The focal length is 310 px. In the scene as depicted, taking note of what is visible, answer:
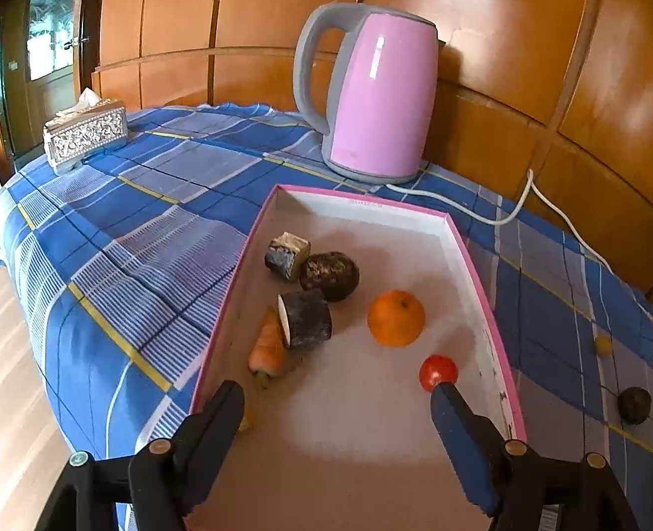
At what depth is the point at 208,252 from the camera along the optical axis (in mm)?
256

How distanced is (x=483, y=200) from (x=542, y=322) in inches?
9.39

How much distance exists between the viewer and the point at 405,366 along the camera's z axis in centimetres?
19.3

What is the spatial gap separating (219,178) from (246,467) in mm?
340

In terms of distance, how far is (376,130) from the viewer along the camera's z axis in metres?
0.35

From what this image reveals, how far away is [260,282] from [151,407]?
0.12 meters

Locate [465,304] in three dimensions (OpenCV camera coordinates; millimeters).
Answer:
(118, 31, 239)

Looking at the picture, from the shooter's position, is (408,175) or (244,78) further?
(244,78)

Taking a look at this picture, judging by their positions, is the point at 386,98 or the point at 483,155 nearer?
the point at 386,98

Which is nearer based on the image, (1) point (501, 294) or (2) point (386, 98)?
(1) point (501, 294)

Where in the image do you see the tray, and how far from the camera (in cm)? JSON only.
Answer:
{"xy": [483, 303], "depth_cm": 21.5}

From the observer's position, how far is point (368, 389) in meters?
0.18

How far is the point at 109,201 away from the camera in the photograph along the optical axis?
0.32m

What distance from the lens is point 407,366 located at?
0.636 feet

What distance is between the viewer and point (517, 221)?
41.2 cm

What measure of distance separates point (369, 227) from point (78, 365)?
0.30m

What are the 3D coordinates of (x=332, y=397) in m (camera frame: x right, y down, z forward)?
(0.003, 0.079, 0.171)

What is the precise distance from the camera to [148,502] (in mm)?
42
